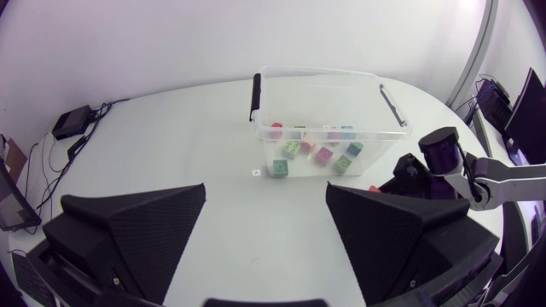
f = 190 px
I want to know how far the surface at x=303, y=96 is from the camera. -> The camera is 0.431 meters from the surface at x=303, y=96.
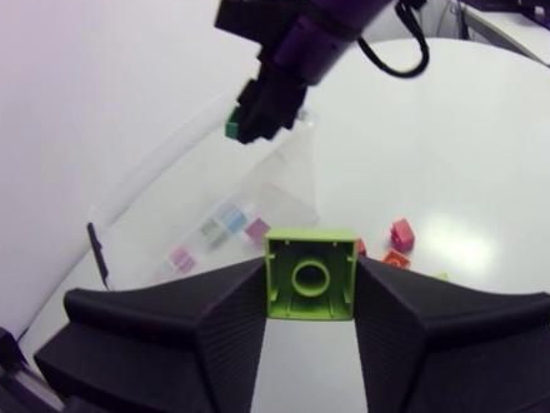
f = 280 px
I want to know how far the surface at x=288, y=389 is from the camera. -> The camera is 0.289 meters from the surface at x=288, y=389.
